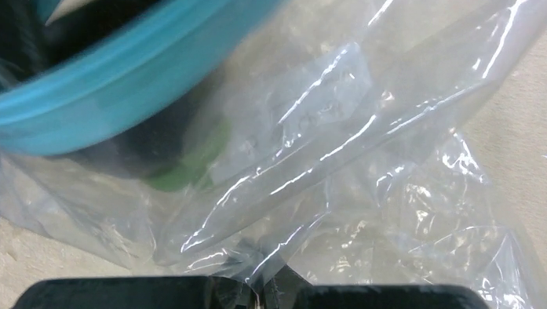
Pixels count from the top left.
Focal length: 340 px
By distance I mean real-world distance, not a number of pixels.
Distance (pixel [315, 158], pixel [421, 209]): 6.1 cm
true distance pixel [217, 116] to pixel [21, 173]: 11.6 cm
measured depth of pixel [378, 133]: 17.9 cm
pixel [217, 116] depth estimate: 18.2 cm
